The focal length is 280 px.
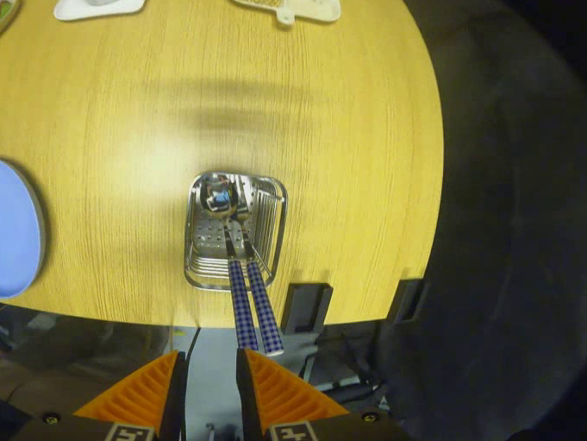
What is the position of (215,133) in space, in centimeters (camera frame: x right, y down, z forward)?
(-7.5, -10.5, 27.4)

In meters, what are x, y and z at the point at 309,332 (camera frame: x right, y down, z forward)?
(0.028, 0.161, 0.336)

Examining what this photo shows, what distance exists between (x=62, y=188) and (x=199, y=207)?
16.4 cm

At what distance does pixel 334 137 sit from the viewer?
30.9 centimetres

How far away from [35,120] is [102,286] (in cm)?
25.7

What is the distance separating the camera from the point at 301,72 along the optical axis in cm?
28.9

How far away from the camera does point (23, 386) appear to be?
0.644 ft

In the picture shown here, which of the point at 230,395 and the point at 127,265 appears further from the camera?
the point at 230,395

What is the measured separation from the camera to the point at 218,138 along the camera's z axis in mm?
276

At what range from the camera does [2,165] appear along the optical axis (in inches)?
7.62

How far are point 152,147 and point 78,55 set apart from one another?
0.19 metres

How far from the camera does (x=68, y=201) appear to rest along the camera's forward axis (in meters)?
0.24

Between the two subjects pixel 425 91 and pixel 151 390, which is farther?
pixel 425 91

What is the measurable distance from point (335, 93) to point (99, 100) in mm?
270

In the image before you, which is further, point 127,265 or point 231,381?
point 231,381

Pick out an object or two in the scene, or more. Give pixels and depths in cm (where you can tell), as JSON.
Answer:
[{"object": "wire cutlery holder", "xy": [273, 223]}, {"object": "spoon", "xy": [218, 196], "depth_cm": 27.1}, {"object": "fork", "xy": [265, 314]}, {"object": "wooden table", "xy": [173, 94], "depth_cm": 25.5}]

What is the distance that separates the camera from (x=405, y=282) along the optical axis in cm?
36.6

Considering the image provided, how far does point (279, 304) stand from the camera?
33.6 centimetres
